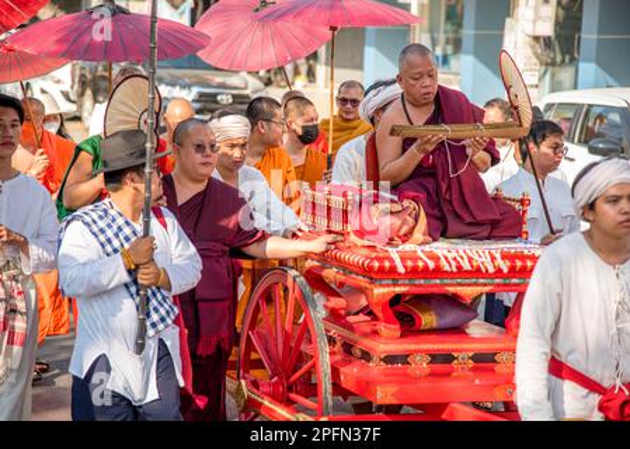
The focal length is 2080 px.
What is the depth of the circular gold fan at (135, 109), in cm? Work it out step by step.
Edges: (133, 74), (133, 129)
Actual size: about 27.6 cm
Size in pixels = 129 - 74 = 55 px
Depth = focal length * actual size / size in pixels = 2080 * 27.6 / 55 = 1043.8 cm
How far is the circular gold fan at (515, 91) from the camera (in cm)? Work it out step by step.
Edges: (502, 49), (529, 130)
Actual size: about 41.3 cm
Size in pixels = sqrt((529 - 502)^2 + (130 - 49)^2) = 85 px
Depth = focal length * actual size / size in pixels = 2080 * 41.3 / 85 = 1010.6 cm
